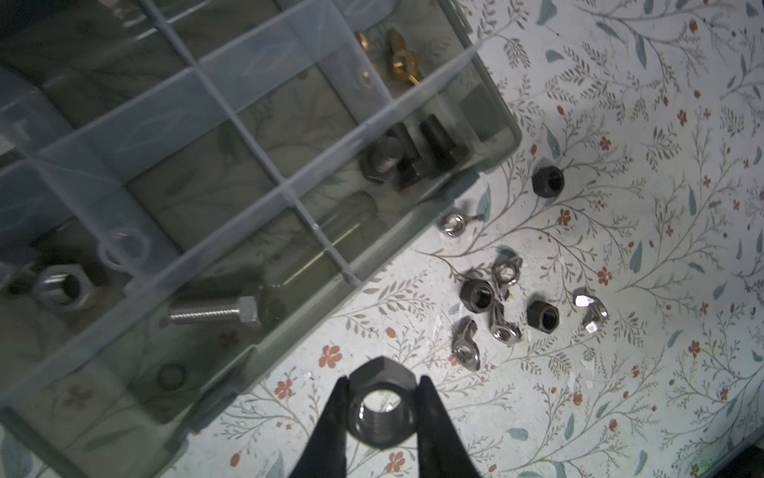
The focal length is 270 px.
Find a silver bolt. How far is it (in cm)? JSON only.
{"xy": [215, 312], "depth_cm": 15.5}
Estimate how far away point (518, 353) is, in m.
0.240
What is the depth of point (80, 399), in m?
0.154
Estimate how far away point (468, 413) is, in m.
0.225
